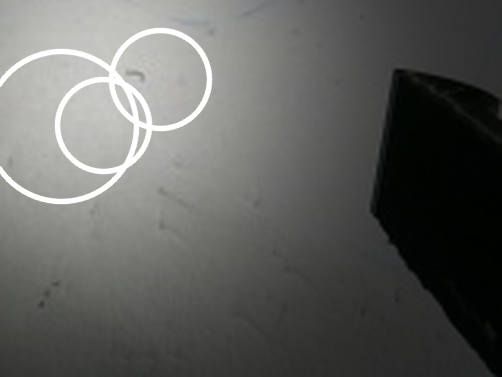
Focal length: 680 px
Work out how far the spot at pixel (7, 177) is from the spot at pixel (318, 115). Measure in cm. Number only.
9.5

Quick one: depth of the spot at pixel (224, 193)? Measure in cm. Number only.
19.0

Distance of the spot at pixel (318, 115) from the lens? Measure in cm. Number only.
21.5

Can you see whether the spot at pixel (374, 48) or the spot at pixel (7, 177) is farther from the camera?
spot at pixel (374, 48)

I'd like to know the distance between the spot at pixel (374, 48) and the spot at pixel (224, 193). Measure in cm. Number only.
8.2

